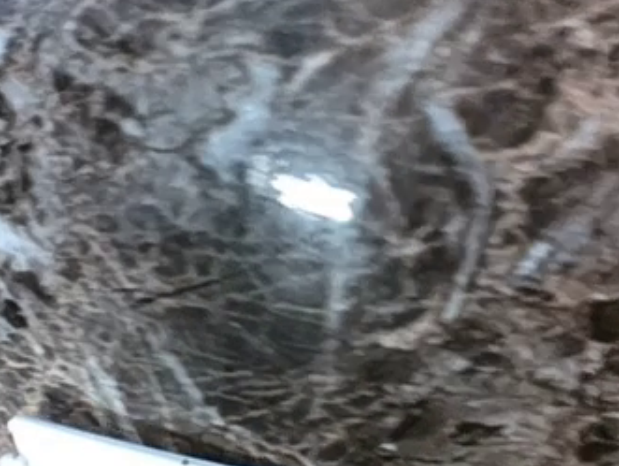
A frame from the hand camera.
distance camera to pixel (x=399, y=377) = 79 millimeters
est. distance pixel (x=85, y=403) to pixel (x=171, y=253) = 40 millimeters
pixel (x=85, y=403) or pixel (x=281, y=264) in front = Pixel (x=281, y=264)
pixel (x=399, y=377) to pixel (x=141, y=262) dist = 37 millimeters
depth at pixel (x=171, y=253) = 82 millimeters
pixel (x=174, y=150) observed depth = 75 millimeters
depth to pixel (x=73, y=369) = 100 millimeters
